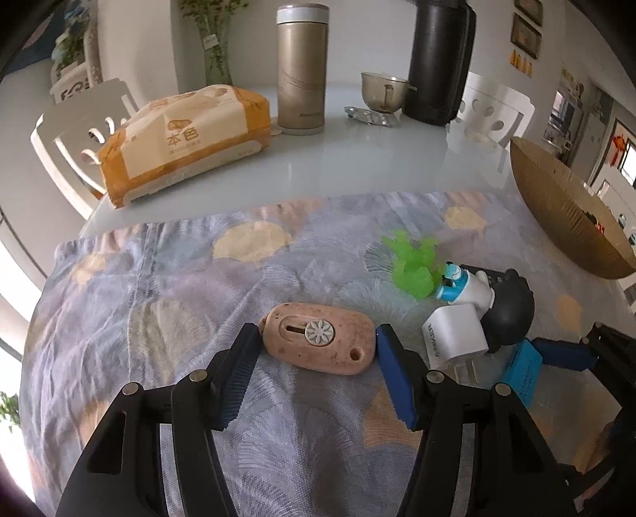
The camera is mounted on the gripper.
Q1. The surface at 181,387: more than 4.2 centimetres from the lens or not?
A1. yep

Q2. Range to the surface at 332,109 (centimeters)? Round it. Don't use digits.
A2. forty-one centimetres

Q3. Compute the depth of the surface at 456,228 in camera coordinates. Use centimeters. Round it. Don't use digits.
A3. nineteen centimetres

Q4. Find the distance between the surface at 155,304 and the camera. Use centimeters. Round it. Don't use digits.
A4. thirteen centimetres

